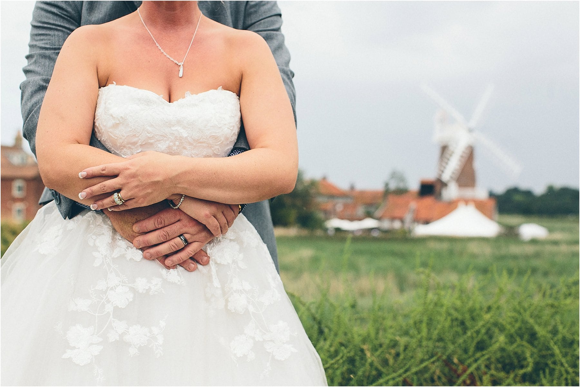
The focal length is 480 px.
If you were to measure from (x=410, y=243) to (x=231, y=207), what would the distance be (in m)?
26.2

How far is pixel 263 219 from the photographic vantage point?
2.17m

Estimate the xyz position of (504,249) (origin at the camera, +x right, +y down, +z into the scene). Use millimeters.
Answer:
(10731, 2822, 23781)

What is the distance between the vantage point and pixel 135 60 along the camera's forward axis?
172 centimetres

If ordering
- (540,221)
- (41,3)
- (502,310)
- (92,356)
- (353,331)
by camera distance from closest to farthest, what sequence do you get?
1. (92,356)
2. (41,3)
3. (353,331)
4. (502,310)
5. (540,221)

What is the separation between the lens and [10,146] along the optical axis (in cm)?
1518

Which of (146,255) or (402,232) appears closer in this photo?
(146,255)

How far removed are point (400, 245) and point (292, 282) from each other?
1613cm

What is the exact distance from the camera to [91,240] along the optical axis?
156 centimetres

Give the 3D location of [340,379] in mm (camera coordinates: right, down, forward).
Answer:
(309, 1133, 2896)

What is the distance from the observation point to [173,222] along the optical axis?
1.58m

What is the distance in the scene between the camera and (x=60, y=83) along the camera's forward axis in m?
1.59

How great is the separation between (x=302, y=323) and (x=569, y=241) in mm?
30231

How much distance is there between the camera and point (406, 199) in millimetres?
43719

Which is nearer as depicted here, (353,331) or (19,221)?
(353,331)

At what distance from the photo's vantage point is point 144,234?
157 centimetres

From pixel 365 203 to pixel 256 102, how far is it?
41.1 meters

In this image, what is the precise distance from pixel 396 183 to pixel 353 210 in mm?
5449

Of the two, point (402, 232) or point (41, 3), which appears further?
point (402, 232)

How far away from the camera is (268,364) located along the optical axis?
4.96 ft

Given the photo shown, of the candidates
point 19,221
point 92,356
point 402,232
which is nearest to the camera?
point 92,356

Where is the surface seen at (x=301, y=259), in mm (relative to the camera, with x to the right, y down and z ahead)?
(413, 2454, 17656)

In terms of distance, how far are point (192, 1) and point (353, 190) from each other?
4122 centimetres
